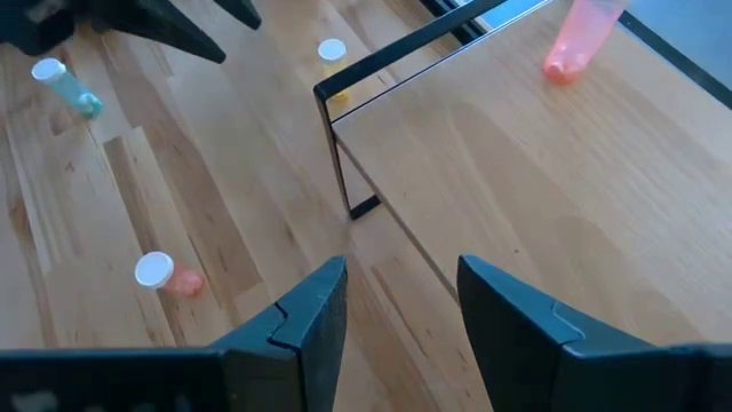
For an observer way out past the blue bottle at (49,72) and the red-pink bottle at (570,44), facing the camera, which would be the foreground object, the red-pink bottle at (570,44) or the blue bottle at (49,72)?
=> the blue bottle
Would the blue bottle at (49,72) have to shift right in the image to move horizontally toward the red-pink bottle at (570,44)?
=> yes
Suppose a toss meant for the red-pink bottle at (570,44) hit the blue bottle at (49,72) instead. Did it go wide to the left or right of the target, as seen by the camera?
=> left
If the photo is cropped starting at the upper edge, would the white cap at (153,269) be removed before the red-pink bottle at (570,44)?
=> no
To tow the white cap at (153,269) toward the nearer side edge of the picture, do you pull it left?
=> yes
